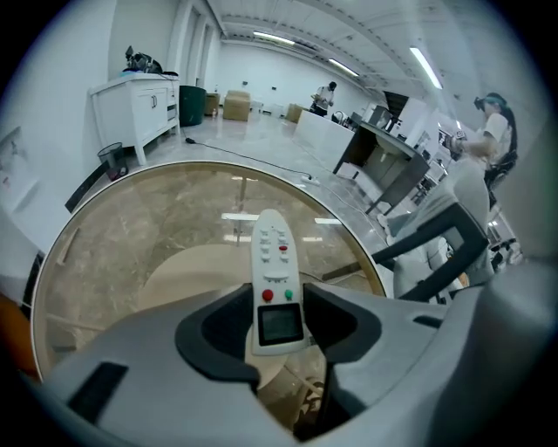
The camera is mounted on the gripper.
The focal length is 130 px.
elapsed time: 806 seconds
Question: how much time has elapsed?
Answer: 806 seconds have elapsed.

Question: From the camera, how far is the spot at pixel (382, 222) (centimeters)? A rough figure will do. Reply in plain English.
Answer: I'd say 122 cm.

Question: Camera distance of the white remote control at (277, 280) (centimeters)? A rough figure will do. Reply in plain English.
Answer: Depth: 10 cm.

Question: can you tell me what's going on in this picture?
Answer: a gripper is holding a white remote control over a round glass table in a bright white room, with a couple of people and some furniture in the background.

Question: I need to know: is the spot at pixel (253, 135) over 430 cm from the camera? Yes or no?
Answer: No.

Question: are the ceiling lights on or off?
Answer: the ceiling lights are on.

